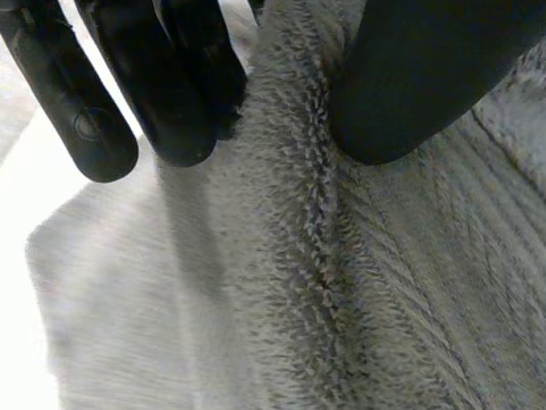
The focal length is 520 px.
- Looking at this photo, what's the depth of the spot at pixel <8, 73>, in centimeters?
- Approximately 64.9 cm.
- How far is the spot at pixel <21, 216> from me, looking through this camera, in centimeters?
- Its depth is about 46.9 cm.
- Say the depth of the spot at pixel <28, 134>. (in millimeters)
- About 646 mm.
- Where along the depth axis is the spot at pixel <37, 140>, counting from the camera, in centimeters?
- Its depth is about 58.8 cm.
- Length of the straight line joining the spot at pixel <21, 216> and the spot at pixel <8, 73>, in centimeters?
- It comes to 28.1 cm.
